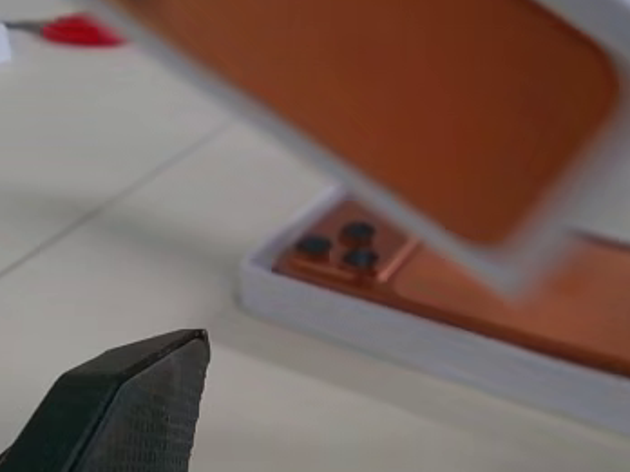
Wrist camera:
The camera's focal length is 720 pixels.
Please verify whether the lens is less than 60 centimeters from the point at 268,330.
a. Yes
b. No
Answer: a
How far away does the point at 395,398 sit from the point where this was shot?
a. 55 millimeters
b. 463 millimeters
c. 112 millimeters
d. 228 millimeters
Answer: d
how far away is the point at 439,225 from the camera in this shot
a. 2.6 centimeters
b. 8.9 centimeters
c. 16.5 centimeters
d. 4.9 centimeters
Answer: c
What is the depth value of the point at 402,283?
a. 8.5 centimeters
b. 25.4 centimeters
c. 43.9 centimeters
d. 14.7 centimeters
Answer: b
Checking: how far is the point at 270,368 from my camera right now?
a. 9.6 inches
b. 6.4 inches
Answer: a
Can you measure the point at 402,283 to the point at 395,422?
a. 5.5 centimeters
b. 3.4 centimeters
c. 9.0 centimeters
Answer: a
